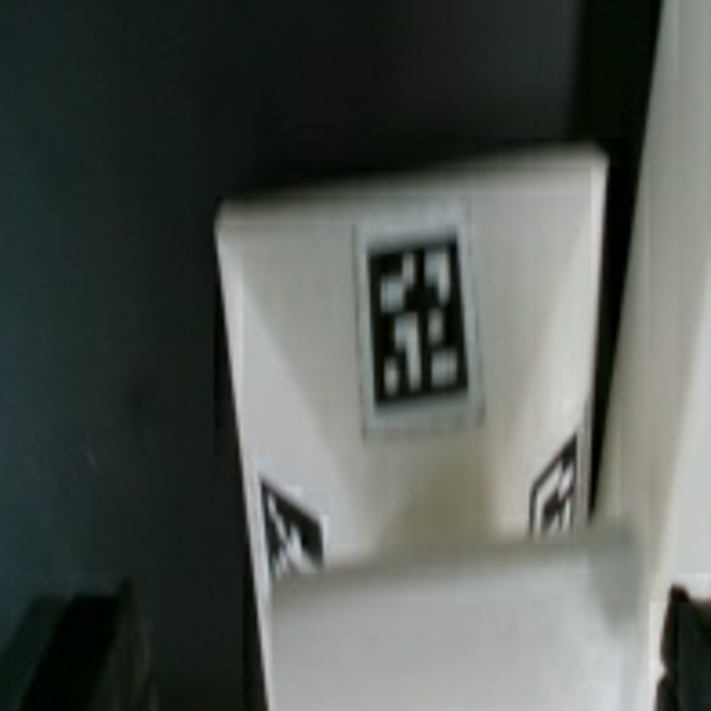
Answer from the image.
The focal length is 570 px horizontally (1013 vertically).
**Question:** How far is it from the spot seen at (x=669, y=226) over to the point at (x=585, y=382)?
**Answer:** I get 26 mm.

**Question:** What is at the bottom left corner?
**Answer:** It is a dark, blurry object that looks like part of a gripper finger.

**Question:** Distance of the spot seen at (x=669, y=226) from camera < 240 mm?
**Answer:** yes

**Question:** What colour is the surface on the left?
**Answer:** The surface on the left is a very dark blue-grey, almost black.

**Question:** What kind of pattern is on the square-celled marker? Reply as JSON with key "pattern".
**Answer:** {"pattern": "black and white blocky code"}

